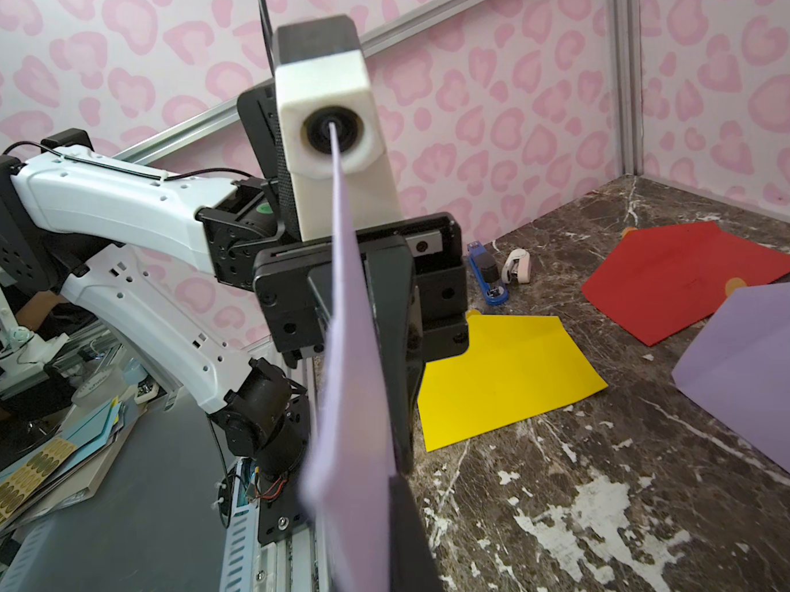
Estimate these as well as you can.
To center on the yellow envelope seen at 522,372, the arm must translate right.
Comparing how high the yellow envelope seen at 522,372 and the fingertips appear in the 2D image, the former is higher.
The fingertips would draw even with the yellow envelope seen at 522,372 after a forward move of 33.7 centimetres.
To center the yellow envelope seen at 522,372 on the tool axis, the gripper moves 17.9 centimetres to the right and 23.7 centimetres down.
